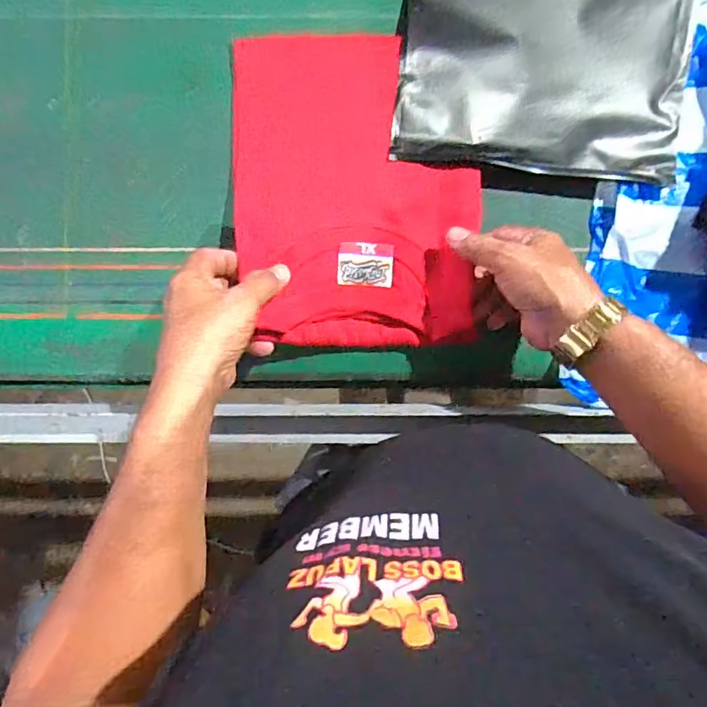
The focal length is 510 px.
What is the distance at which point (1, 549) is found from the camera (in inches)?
58.07

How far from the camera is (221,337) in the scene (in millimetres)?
373

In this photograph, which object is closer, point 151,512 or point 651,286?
point 151,512

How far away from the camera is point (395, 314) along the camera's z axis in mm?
470

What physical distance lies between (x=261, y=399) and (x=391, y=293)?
764 millimetres

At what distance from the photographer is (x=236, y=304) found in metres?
0.380

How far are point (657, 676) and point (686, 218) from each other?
16.57 inches

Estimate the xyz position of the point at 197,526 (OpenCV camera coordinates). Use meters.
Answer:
(-0.116, 0.128, 0.382)

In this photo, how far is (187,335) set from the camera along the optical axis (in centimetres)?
36.7

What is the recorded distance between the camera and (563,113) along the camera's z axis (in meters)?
0.468

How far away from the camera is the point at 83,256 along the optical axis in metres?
0.486

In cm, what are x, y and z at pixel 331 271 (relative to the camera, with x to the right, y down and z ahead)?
(-2.0, -7.5, 46.8)

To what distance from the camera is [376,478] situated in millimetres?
425

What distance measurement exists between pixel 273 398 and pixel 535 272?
3.010 feet

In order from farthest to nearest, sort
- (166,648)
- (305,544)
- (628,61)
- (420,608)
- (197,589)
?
(628,61) → (197,589) → (166,648) → (305,544) → (420,608)

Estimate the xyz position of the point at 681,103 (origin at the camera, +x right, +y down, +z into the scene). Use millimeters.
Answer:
(296, -226, 464)

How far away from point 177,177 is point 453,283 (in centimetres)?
27.9

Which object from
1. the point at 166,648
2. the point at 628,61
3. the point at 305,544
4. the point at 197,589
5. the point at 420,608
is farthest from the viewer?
the point at 628,61

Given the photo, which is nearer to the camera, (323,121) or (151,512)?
(151,512)

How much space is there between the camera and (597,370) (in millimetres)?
371

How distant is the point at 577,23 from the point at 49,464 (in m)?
1.505

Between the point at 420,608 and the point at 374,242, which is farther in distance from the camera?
the point at 374,242

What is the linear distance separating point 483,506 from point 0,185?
526 millimetres
